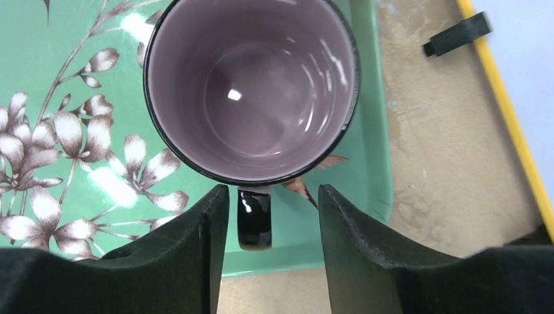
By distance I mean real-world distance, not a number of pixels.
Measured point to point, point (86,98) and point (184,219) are 16.4 cm apart.
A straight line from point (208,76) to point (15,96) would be 14.6 cm long.
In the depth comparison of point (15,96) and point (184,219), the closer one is point (184,219).
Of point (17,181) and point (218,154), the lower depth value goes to point (218,154).
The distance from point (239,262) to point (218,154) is 9.5 cm.
